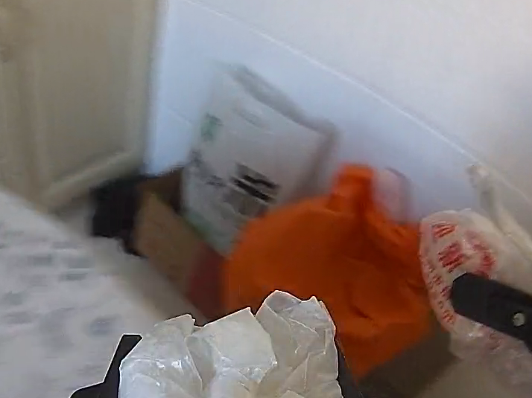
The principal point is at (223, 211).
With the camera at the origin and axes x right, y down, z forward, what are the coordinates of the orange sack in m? 0.168, 0.024, 0.708
